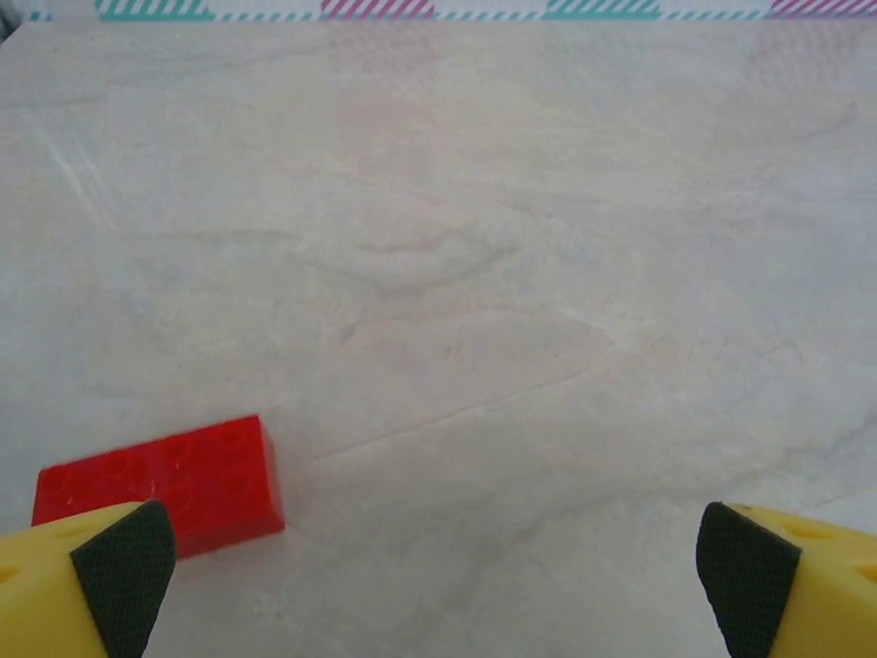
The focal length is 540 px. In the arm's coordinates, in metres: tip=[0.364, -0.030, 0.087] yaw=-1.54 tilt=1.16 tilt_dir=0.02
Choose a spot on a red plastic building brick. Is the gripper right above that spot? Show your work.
Red plastic building brick: pixel (211, 473)
Where the gripper would land: (430, 627)
Offset right in the picture ≈ -0.063 m
Offset up in the picture ≈ 0.035 m
Picture right, in the arm's axes = (cos(yaw), sin(yaw)) = (cos(-1.54), sin(-1.54)) = (0.031, -1.000)
Picture up, in the arm's axes = (-sin(yaw), cos(yaw)) = (1.000, 0.031)
Move = offset right · picture right + offset up · picture up = -0.063 · (0.031, -1.000) + 0.035 · (1.000, 0.031) = (0.033, 0.064) m
New position = tip + move = (0.364, -0.030) + (0.033, 0.064) = (0.397, 0.034) m
Length of the move = √(0.033² + 0.064²) = 0.072 m
Lined up (within 0.02 m)? 0.072 ≥ 0.02, so no
